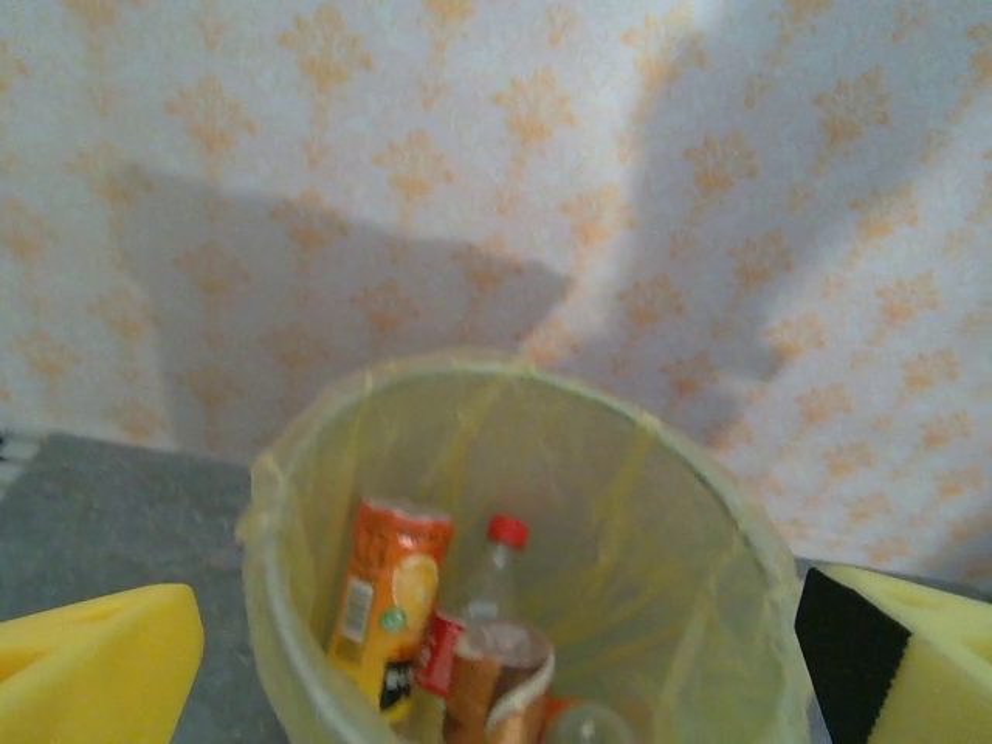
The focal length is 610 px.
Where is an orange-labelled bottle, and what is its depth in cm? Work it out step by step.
Pixel: (385, 595)
Edges: (343, 600), (429, 620)
Apparent span = √((429 − 343)² + (620 − 600)²) = 88 px
Real span ≈ 5.5 cm
Depth = focal length × real span ÷ apparent span = 610 × 5.5 ÷ 88 = 38.1 cm
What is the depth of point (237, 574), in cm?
53.4
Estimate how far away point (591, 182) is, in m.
0.451
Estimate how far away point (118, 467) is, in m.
0.583
